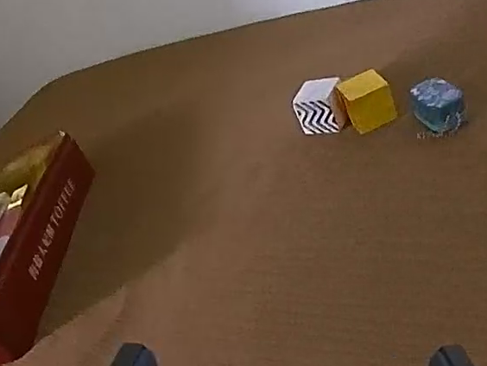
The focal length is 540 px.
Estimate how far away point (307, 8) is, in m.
0.605
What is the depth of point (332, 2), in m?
0.590
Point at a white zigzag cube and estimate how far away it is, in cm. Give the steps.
Position in the image: (319, 106)
Endpoints: (315, 80), (318, 135)
Size in pixels = sqrt((318 - 315)**2 + (135 - 80)**2) = 55 px
True size ~ 4.2 cm
Distance from the camera = focal length * true size / size in pixels = 540 * 4.2 / 55 = 41.2 cm
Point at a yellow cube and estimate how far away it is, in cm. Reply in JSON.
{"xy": [366, 99], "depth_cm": 37.7}
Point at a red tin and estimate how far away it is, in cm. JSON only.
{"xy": [24, 267], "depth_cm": 36.3}
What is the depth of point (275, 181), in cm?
38.6
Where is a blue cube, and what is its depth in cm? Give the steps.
Position in the image: (438, 106)
Endpoints: (410, 109), (464, 104)
Size in pixels = sqrt((464 - 410)**2 + (109 - 104)**2) = 54 px
True size ~ 3.8 cm
Distance from the camera = focal length * true size / size in pixels = 540 * 3.8 / 54 = 38.0 cm
